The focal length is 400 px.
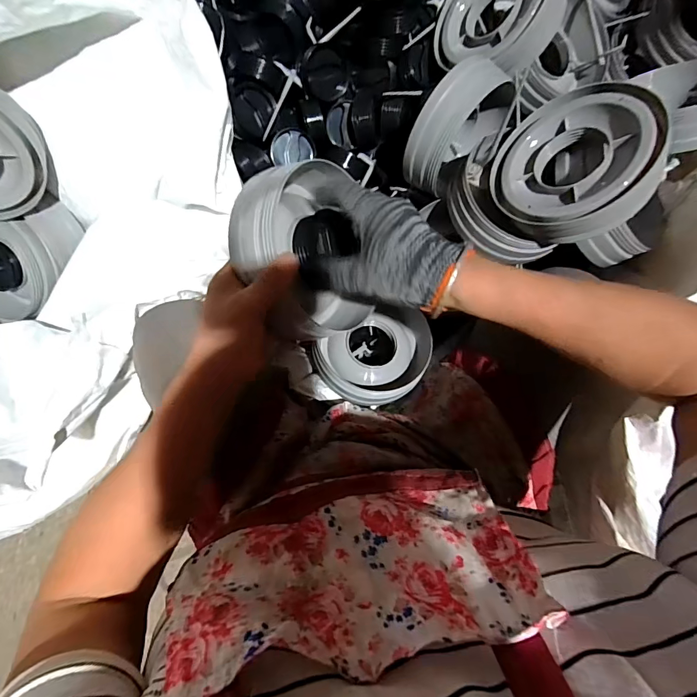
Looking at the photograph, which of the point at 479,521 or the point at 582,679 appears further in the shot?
the point at 479,521

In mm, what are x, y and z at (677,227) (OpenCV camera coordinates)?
(400, -146, 491)

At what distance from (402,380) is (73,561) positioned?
1.298 ft

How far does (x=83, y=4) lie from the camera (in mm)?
428

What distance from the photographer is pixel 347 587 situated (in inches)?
9.87

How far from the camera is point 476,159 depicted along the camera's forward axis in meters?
0.527

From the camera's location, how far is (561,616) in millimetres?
187

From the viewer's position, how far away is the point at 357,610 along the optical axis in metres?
0.236

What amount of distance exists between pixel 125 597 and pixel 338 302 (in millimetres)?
310

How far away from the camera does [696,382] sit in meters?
0.254

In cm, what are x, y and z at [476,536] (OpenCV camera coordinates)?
(8.0, 11.7, 25.1)

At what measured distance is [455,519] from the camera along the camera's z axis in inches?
10.58

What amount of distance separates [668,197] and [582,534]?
0.423 metres

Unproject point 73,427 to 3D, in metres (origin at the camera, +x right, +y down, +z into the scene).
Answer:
(-0.301, 0.087, 0.442)

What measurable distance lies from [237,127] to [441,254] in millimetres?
451

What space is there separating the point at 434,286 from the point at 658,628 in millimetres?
223

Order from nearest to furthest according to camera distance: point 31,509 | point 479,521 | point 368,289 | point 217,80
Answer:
point 479,521
point 368,289
point 217,80
point 31,509

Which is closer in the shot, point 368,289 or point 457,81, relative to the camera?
point 368,289

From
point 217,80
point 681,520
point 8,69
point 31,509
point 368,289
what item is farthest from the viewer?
point 31,509

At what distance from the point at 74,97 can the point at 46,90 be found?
0.031 m

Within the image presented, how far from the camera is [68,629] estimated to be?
0.265 meters

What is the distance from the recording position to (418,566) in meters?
0.241

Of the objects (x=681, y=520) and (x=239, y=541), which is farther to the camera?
(x=239, y=541)
